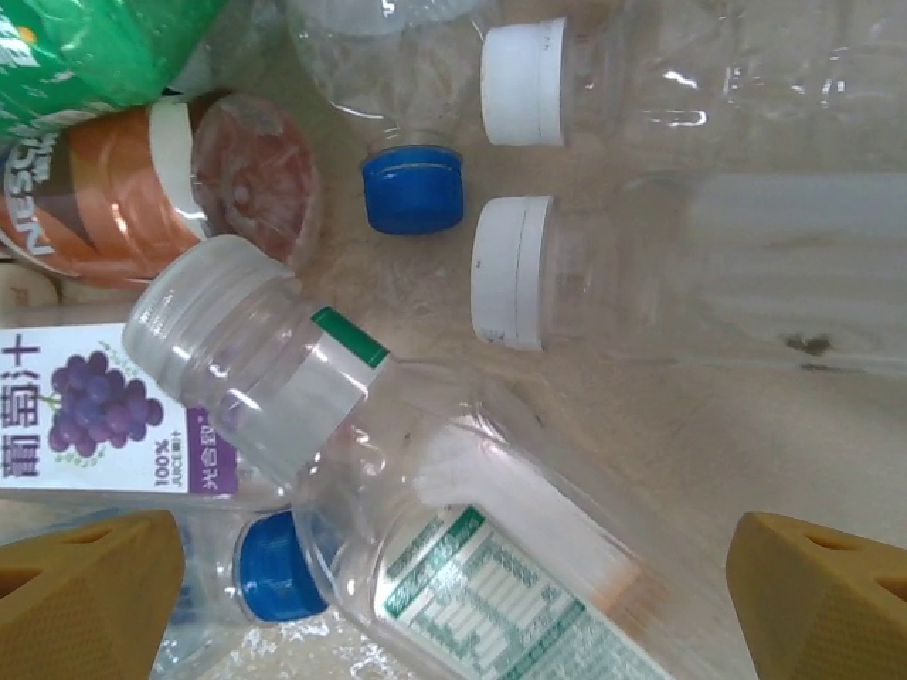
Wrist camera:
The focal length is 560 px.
> Which way in the image, up or down, should the robot move the brown bottle near [142, 191] to put it at the grape-label bottle near [99, 418]?
down
> To bring the blue cap near [411, 190] to the grape-label bottle near [99, 418], is the motion to the right or to the left in the image?
left
> In this image, would the brown bottle near [142, 191] be right or left of the blue cap near [411, 190]?
left
> which vertical way in the frame should the gripper move to stay clear of the blue cap near [411, 190]?
down
> Hey, if I nudge the gripper 15cm forward, are the fingertips going to end up short of the brown bottle near [142, 191]?
No
